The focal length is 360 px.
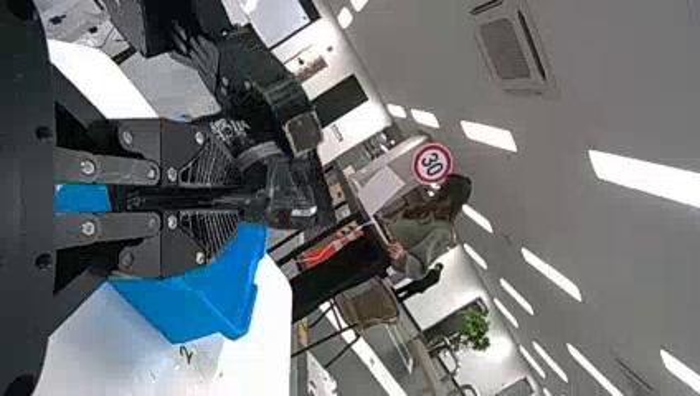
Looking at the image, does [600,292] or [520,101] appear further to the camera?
[600,292]

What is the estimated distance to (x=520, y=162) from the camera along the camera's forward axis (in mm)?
4262

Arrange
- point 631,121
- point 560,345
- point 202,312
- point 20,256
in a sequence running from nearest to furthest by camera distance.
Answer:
point 20,256
point 202,312
point 631,121
point 560,345

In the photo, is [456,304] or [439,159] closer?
[439,159]

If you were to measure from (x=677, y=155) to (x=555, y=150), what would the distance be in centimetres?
122.7

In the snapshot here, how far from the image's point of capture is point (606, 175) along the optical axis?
9.229 feet

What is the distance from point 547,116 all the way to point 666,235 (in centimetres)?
131.9

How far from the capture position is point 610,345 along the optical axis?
15.832ft

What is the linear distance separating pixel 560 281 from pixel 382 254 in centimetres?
423.4

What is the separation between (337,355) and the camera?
2.835 m

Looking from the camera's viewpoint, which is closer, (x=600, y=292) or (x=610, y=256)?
(x=610, y=256)

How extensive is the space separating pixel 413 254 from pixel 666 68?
1800 mm

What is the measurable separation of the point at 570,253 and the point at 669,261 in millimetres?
1571

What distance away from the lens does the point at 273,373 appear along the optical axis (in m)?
0.520

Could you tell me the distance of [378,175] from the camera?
2.001m

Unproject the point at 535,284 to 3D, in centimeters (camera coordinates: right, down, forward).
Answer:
(308.3, 151.4, 610.6)

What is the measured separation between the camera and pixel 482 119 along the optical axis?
458.4 cm

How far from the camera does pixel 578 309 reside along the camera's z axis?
16.745 ft

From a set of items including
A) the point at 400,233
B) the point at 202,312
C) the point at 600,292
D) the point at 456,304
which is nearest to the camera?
the point at 202,312

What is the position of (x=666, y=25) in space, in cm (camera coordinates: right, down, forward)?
(166.3, -91.7, 191.1)

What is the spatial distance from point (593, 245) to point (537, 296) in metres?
3.009

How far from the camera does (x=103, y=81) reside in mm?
559

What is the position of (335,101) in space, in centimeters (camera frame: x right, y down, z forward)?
(-43.7, -211.4, 797.6)
